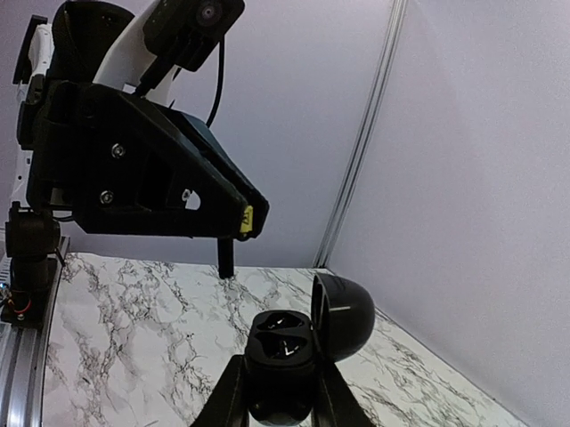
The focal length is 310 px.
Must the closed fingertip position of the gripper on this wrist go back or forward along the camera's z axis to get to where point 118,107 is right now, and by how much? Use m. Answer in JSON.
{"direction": "forward", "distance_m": 0.022}

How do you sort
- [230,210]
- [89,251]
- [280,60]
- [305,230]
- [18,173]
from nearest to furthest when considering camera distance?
[230,210]
[18,173]
[89,251]
[280,60]
[305,230]

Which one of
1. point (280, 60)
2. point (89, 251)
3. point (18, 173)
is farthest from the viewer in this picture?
point (280, 60)

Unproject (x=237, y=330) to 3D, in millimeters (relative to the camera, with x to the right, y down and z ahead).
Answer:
(-69, 205, 499)

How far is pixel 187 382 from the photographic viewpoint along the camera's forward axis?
1.152ft

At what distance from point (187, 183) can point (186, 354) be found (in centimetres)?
37.8

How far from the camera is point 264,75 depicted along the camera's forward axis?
27.50 inches

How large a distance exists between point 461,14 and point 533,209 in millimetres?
560

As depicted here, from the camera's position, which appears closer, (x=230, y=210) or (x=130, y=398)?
(x=230, y=210)

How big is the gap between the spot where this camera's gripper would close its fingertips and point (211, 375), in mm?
346

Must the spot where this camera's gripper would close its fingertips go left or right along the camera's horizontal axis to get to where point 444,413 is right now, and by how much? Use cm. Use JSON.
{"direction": "right", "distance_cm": 28.1}

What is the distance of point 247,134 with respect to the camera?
0.728 meters

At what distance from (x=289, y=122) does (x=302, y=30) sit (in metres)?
0.251

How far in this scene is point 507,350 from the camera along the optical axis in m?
0.458

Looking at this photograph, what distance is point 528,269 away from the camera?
0.459 meters

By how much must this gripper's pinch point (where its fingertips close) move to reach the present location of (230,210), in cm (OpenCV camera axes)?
(-1.8, -5.2, 1.6)

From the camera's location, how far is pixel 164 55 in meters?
0.132

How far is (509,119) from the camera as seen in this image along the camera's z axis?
523 millimetres

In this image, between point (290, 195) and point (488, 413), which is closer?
point (488, 413)

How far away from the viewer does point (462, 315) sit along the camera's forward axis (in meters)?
0.565

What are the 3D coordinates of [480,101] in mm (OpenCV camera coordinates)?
(483, -261, 588)

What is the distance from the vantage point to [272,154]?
0.780 m

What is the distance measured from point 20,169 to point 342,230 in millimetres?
837

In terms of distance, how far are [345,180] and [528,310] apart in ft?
2.092

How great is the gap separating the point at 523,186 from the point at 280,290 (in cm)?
58.7

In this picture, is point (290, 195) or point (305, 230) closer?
point (290, 195)

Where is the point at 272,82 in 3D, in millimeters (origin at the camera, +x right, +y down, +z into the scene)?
(-11, -320, 715)
